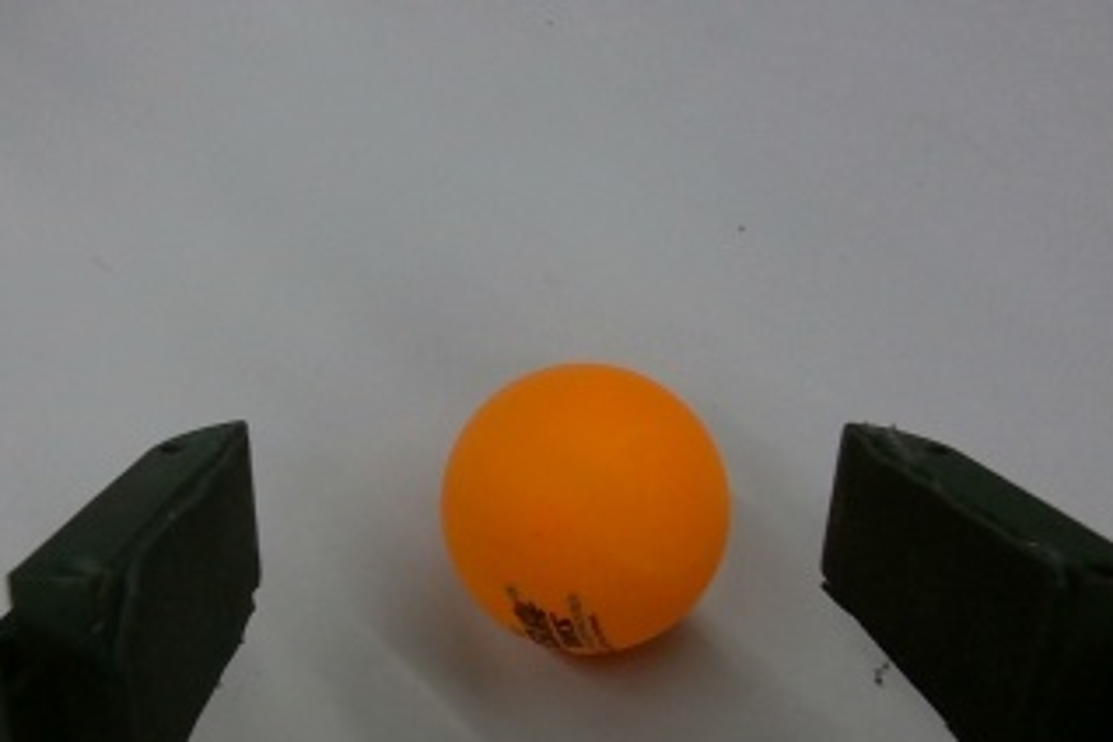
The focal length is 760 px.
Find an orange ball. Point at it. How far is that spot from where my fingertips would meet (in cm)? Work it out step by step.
Where the fingertips would meet: pixel (538, 463), depth ≈ 11.2 cm
Orange ball: pixel (586, 481), depth ≈ 9.2 cm
Forward = object depth - fingertip depth = 9.2 - 11.2 = -2.0 cm
Right of the fingertips ≈ 0.4 cm
Down from the fingertips ≈ 0.1 cm
Distance = √(forward² + right² + down²) = √((-2.0)² + 0.4² + 0.1²) = 2.0 cm
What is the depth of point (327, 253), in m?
0.156
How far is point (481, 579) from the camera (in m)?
0.099
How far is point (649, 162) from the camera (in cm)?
17.3
